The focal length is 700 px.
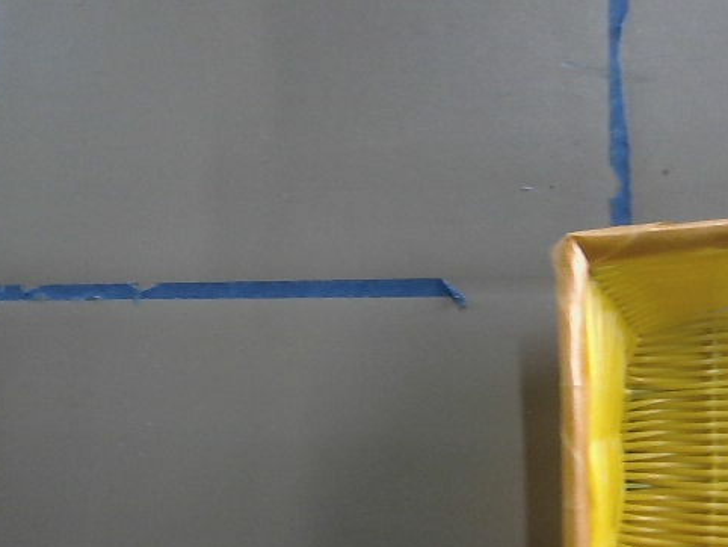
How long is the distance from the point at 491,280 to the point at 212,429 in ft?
0.576

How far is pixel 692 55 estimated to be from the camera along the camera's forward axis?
0.367 m

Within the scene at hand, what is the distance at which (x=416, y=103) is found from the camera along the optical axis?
1.292ft

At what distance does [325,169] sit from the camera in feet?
1.309

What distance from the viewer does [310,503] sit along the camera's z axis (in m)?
0.371

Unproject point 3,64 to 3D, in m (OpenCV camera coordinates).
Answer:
(-0.237, -0.138, 0.458)

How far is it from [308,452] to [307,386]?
36 mm

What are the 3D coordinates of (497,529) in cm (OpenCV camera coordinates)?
(6.7, 12.9, 34.9)

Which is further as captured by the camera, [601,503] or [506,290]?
[506,290]

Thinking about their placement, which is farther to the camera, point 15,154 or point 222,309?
point 15,154

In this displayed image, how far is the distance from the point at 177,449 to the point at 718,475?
0.278 meters

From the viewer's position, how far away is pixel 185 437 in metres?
0.392

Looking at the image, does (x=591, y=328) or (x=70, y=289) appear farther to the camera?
(x=70, y=289)

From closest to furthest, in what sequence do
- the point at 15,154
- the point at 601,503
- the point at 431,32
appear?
the point at 601,503 → the point at 431,32 → the point at 15,154

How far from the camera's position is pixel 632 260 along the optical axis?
29.5 centimetres

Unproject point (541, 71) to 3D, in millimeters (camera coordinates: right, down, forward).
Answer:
(95, -108, 382)

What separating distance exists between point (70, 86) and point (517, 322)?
31.4 centimetres

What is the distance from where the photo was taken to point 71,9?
17.85 inches

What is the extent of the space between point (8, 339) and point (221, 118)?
190 mm

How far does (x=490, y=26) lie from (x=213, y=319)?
22.5cm

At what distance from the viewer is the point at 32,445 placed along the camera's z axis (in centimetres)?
41.1

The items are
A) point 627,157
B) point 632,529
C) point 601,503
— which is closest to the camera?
point 601,503

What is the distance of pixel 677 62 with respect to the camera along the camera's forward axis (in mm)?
368
